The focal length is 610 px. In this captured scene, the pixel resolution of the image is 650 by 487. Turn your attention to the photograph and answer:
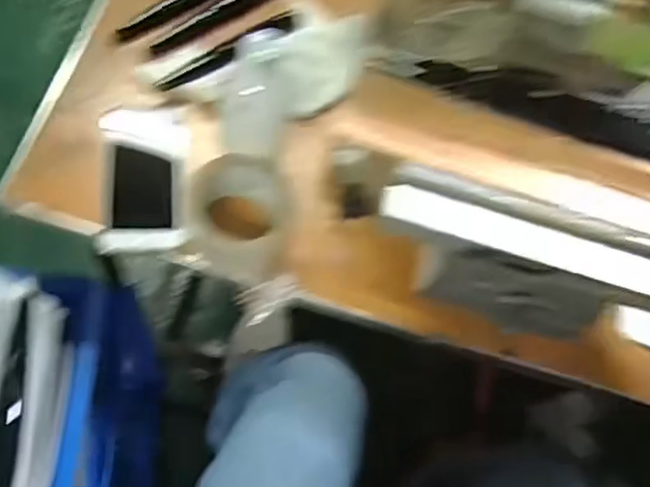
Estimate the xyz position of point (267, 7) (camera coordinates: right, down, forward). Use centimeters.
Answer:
(-6.8, -25.1, 69.5)

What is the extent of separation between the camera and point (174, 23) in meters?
0.667

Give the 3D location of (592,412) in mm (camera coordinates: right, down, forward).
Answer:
(478, 315, 1179)

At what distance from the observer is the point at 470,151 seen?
1.218ft

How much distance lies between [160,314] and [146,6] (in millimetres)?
644

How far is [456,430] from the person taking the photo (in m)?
1.035

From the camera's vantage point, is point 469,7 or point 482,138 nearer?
point 482,138

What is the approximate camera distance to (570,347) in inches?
22.81

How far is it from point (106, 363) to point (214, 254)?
24.8 centimetres

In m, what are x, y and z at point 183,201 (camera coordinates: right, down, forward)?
(-0.137, -0.040, 0.576)

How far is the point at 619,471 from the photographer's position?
44.84 inches

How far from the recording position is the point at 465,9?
0.516 meters

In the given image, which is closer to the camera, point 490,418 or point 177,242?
point 177,242

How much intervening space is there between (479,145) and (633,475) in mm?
986

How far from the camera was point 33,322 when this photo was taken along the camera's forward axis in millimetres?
525

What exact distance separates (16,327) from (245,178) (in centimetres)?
24.8

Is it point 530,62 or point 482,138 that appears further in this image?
point 530,62

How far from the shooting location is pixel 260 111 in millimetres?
531

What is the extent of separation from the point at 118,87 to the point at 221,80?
108 mm

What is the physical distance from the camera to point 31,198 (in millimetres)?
538

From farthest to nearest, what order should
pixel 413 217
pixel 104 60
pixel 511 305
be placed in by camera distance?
pixel 104 60 → pixel 511 305 → pixel 413 217

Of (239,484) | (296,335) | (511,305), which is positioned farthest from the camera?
(296,335)

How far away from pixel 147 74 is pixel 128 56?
0.091 ft
